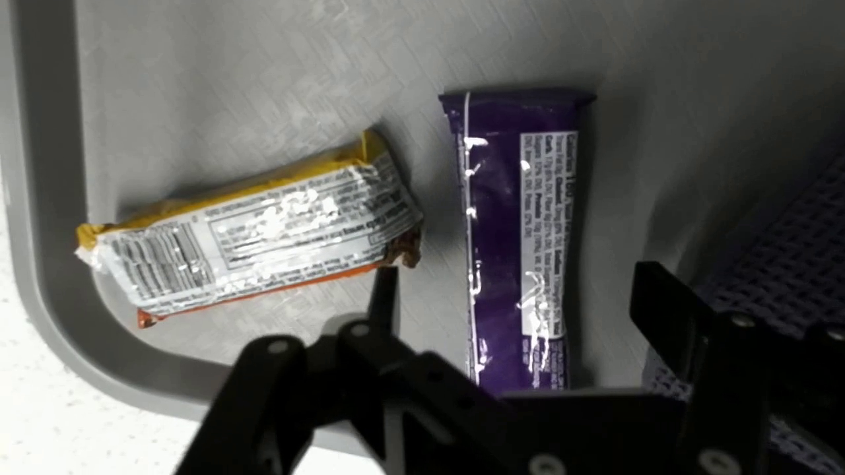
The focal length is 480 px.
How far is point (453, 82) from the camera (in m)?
0.165
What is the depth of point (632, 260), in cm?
18.1
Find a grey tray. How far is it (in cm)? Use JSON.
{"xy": [231, 86], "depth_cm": 17.3}
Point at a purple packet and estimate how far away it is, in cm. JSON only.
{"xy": [515, 230], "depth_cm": 16.1}
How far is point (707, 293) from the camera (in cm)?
15.6
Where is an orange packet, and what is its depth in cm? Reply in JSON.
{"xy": [264, 227], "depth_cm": 16.1}
